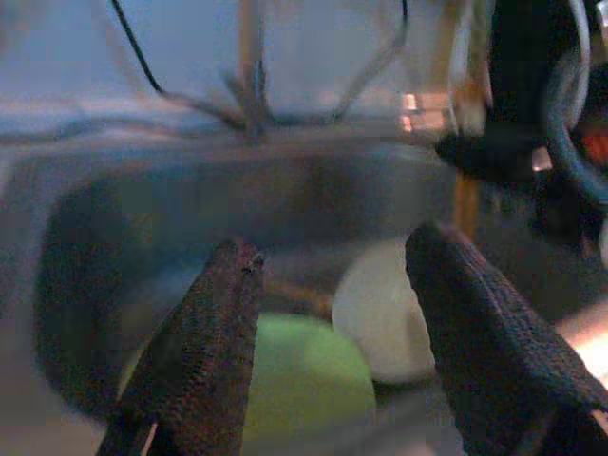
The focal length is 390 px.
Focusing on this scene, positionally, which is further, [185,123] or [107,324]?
[185,123]

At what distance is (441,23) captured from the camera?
2.021ft

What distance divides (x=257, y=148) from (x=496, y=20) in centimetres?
35.7

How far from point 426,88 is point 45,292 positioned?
630 mm

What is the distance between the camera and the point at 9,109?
1.324 feet

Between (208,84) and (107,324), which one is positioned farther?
(208,84)

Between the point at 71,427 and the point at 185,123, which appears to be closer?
the point at 71,427

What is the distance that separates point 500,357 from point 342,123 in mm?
554

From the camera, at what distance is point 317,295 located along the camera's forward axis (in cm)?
49.4

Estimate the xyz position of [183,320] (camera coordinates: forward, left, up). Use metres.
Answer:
(0.068, 0.022, -0.016)

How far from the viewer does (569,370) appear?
0.058 metres

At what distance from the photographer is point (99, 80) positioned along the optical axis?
1.402ft

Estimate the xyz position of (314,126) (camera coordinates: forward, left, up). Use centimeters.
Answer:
(55.8, -0.9, 14.8)

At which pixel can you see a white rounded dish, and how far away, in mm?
[380,308], 447 mm

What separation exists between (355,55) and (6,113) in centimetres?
44.2

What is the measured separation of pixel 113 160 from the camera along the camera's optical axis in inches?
15.54

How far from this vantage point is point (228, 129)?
19.67 inches

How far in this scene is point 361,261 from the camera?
0.475 metres
